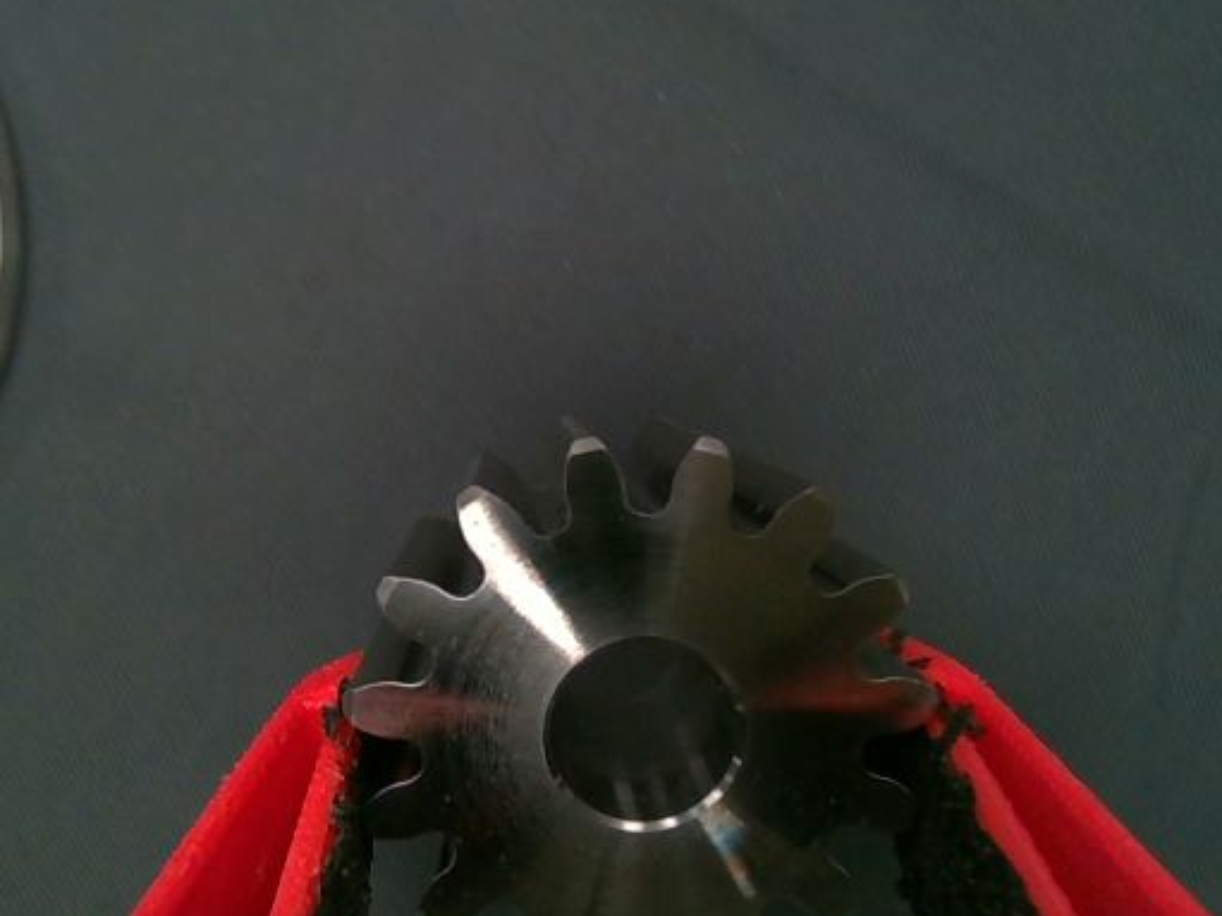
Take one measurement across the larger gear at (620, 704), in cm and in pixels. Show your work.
True size ≈ 4.1 cm
Edges: (412, 577), (828, 831)
Size in the image = sqrt((828 - 412)^2 + (831 - 577)^2) = 487 px
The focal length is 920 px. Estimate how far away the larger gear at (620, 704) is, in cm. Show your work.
Distance from the camera = focal length * true size / size in the image = 920 * 4.1 / 487 = 7.7 cm
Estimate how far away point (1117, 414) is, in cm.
16.4
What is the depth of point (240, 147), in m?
0.147
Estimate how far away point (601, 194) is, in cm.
15.2
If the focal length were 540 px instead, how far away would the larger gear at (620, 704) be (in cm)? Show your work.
Distance from the camera = focal length * true size / size in the image = 540 * 4.1 / 487 = 4.5 cm
